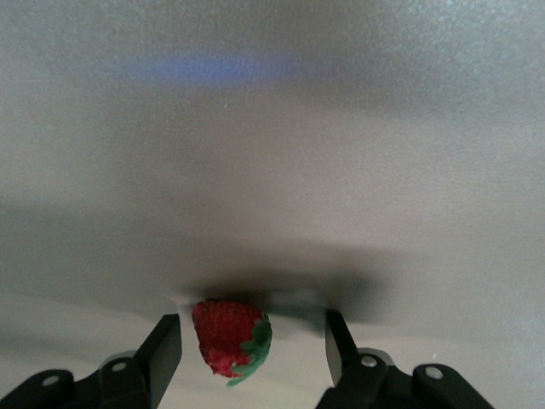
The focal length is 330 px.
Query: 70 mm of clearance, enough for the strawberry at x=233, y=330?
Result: yes
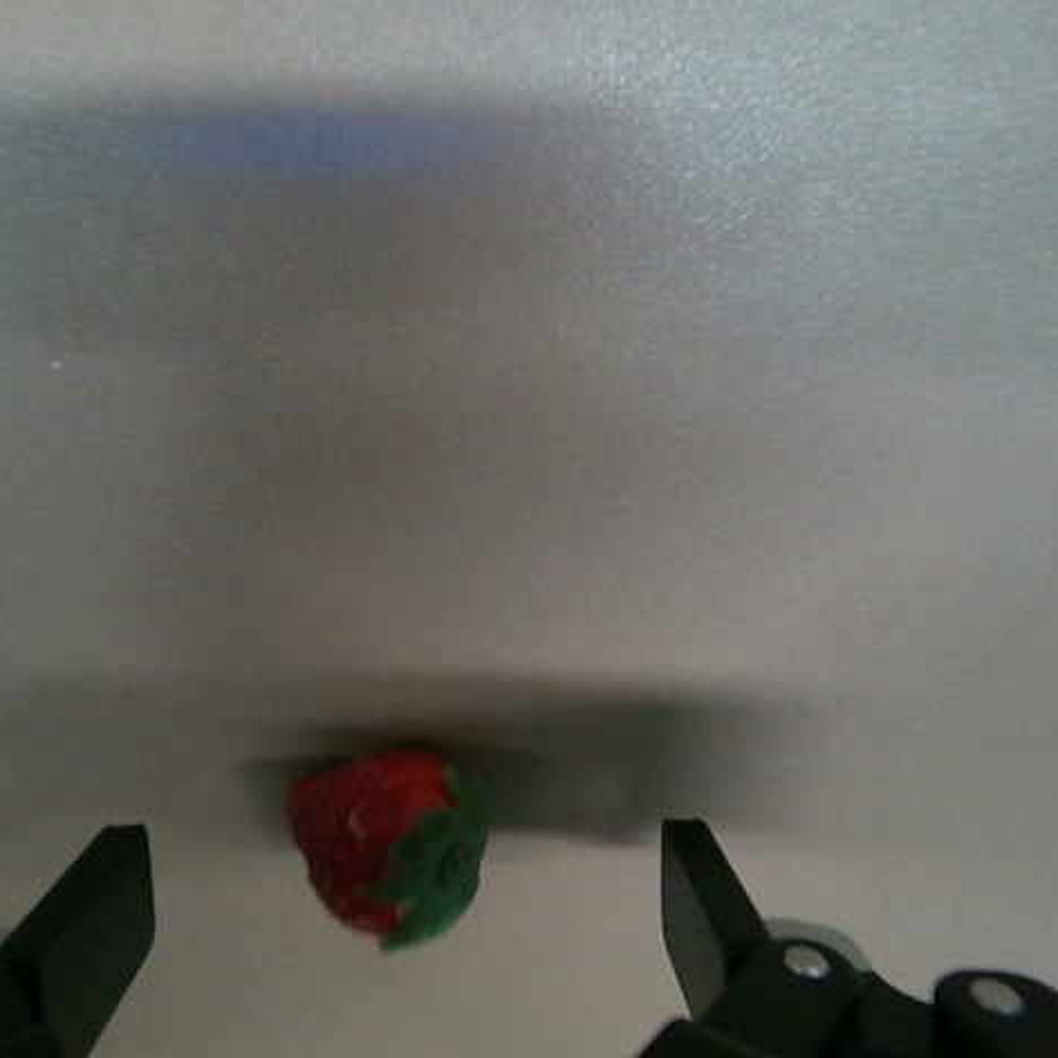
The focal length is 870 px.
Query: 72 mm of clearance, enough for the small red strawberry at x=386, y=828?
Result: yes
